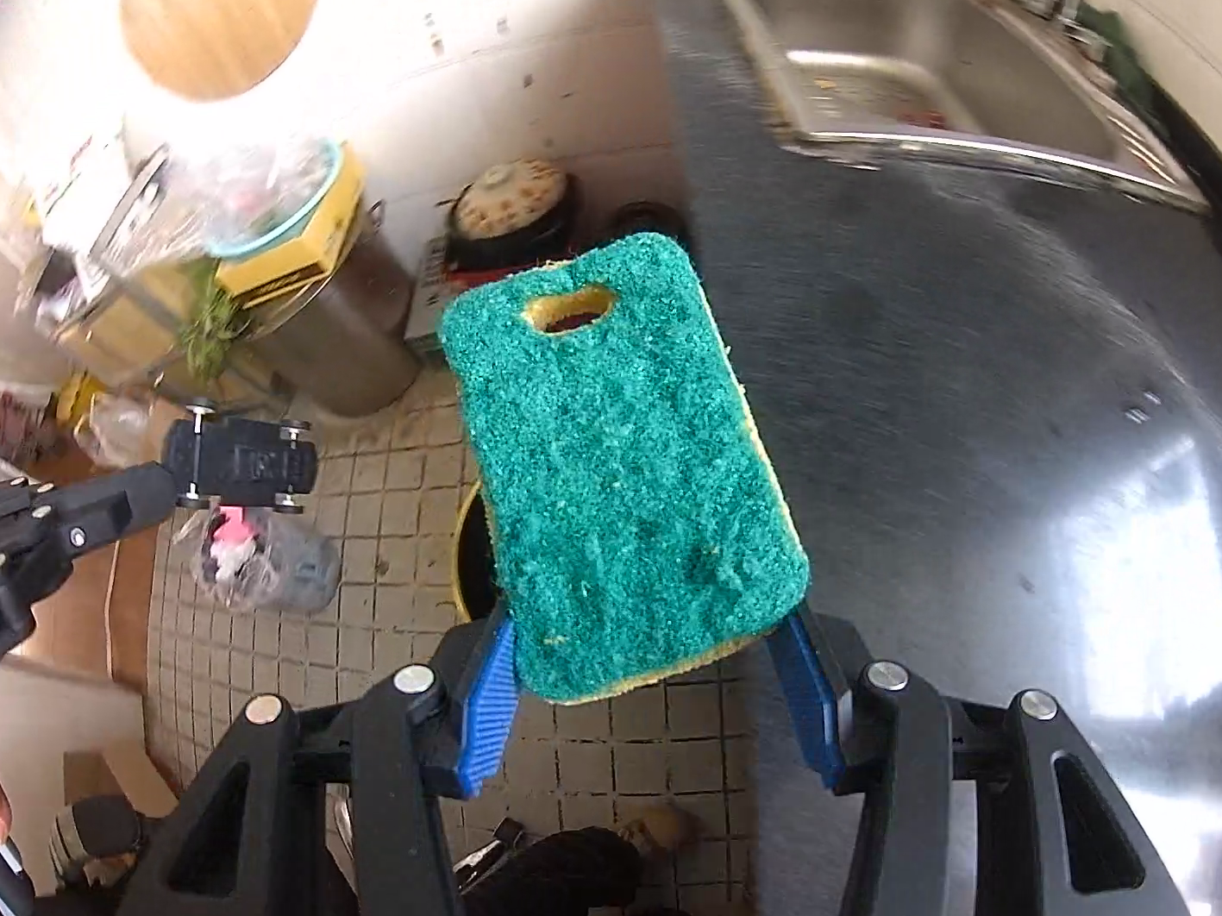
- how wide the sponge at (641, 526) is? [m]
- Probably around 0.055 m.
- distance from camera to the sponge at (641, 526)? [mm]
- Its depth is about 98 mm.
